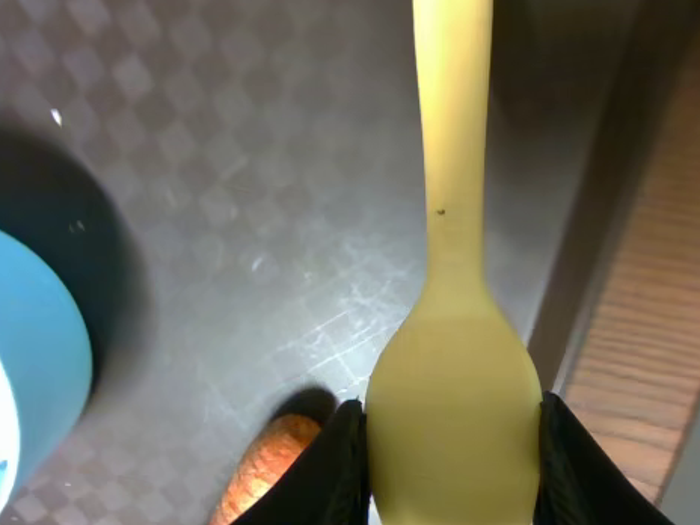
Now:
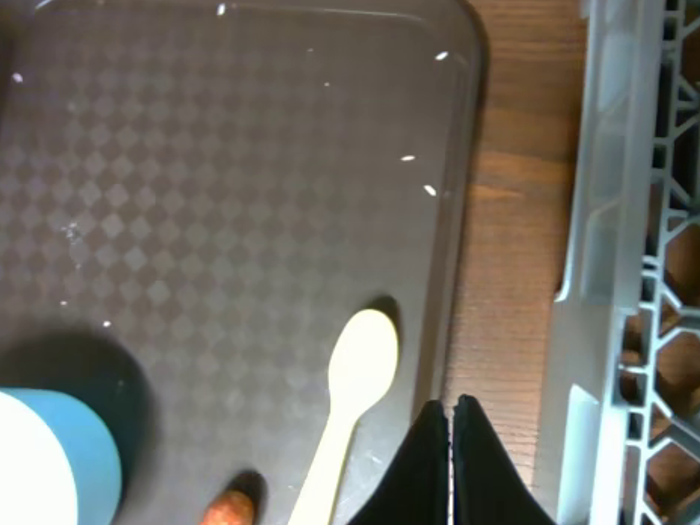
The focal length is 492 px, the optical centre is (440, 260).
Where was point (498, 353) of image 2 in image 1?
[684, 248]
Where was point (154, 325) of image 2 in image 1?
[129, 132]
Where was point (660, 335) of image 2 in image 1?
out of view
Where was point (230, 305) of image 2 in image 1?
[256, 115]
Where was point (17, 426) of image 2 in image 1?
out of view
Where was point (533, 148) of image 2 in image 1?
out of view
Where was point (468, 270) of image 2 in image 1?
[666, 107]
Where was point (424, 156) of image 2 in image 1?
out of view
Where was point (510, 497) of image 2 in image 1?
on the gripper
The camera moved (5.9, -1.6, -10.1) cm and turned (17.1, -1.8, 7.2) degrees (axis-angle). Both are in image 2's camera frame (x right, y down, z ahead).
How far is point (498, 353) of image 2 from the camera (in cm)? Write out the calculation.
Same point in image 1: (684, 248)
Lens distortion: small
Corrected for the turn = (684, 248) rotated by (-17.1, 1.8, -7.2) degrees = (717, 365)
Parallax in x = 717 − 498 = 219 px
Pixels from centre = 717 − 440 = 277 px
Depth = (focal length × move right − pixels from centre × move ahead) ÷ parallax = (492 × 5.9 − 277 × (-10.1)) ÷ 219 = (2902.8 − (-2797.7)) ÷ 219 = 5700.5 ÷ 219 = 26.0 cm
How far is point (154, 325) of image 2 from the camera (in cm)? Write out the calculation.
Same point in image 1: (129, 132)
Lens distortion: small
Corrected for the turn = (129, 132) rotated by (-17.1, 1.8, -7.2) degrees = (152, 319)
Parallax in y = 319 − 325 = -6 px, too small to triangulate
Depth ≈ 27.6 cm
